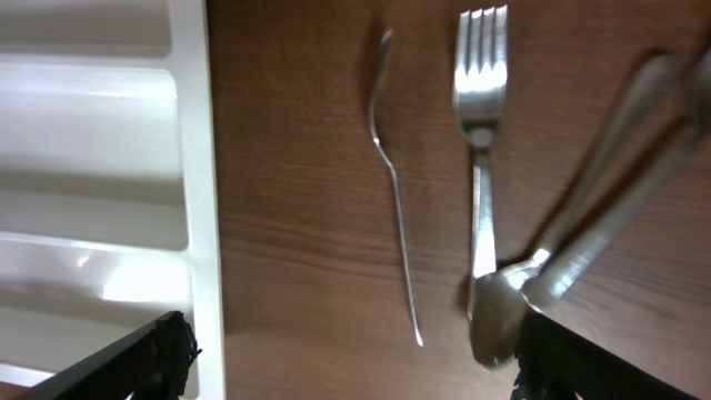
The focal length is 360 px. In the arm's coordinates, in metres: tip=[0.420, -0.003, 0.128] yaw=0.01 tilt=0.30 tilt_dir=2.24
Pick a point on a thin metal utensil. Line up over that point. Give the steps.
Thin metal utensil: at (389, 33)
Going straight down, the gripper lands at: (393, 214)
Gap right in the image ~ -0.005 m
Gap up in the image ~ 0.105 m
Image right, in the arm's axes = (cos(yaw), sin(yaw)) = (cos(0.01), sin(0.01)) = (1.000, 0.010)
Image up, in the arm's axes = (-sin(yaw), cos(yaw)) = (-0.010, 1.000)
Move = gap right * image right + gap up * image up = -0.005 * (1.000, 0.010) + 0.105 * (-0.010, 1.000) = (-0.006, 0.105) m
New position = tip + move = (0.420, -0.003) + (-0.006, 0.105) = (0.414, 0.102) m
Distance to move = sqrt((-0.006)**2 + 0.105**2) = 0.105 m
Lined up to begin with (within 0.02 m)? 0.105 >= 0.02, so no
